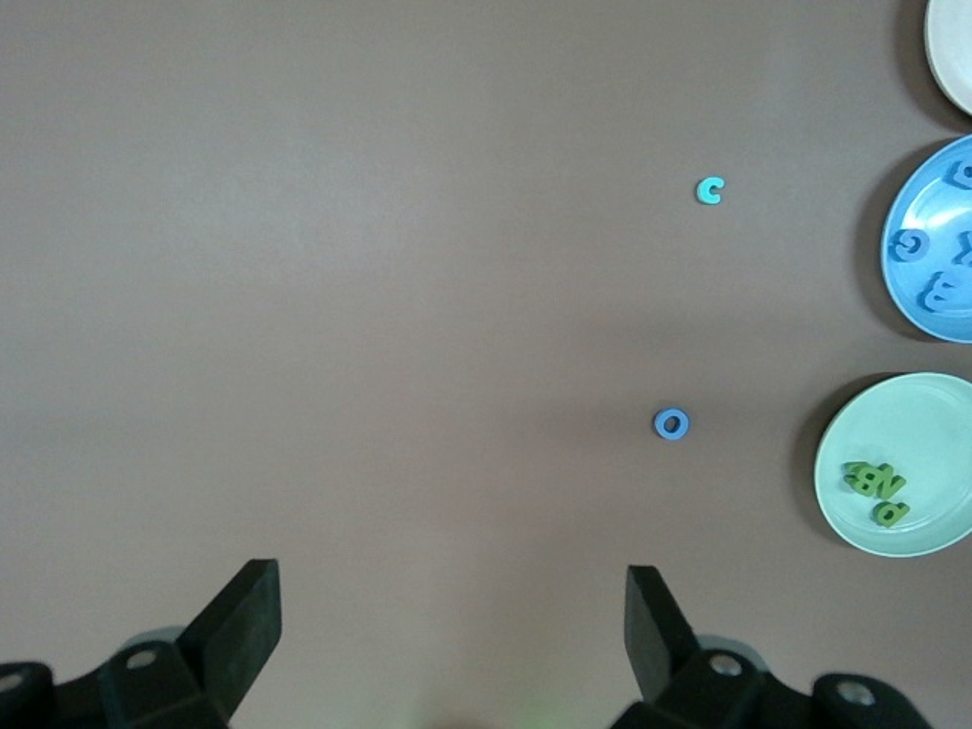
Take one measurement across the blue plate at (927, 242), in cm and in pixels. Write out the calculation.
Physical size ~ 16.0 cm
Opposite edges: (926, 161), (926, 331)
Size in the image = 331 - 161 = 170 px
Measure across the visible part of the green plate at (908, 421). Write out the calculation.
Physical size ~ 19.3 cm
Opposite edges: (893, 378), (893, 556)
Size in the image = 556 - 378 = 178 px
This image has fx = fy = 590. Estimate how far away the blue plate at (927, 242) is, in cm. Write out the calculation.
Depth = focal length * physical size / size in the image = 590 * 16.0 / 170 = 55.5 cm
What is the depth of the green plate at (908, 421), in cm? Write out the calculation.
Depth = focal length * physical size / size in the image = 590 * 19.3 / 178 = 64.0 cm
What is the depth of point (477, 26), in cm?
54.3
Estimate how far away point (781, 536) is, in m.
0.638
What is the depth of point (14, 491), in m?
0.634
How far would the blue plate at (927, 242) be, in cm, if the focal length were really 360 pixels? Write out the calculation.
Depth = focal length * physical size / size in the image = 360 * 16.0 / 170 = 33.9 cm
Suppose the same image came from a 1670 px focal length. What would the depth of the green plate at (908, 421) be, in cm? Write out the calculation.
Depth = focal length * physical size / size in the image = 1670 * 19.3 / 178 = 181.1 cm
